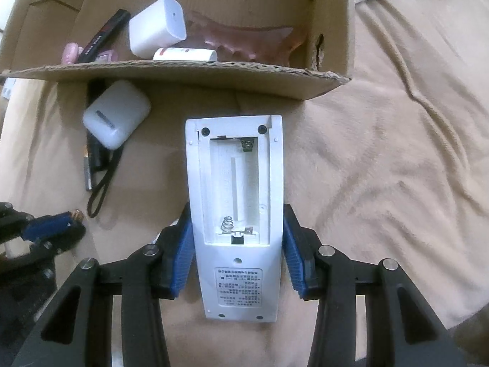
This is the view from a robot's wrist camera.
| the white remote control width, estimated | 4.4 cm |
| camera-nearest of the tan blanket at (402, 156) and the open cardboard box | the open cardboard box |
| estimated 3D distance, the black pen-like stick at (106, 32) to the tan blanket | 28.9 cm |
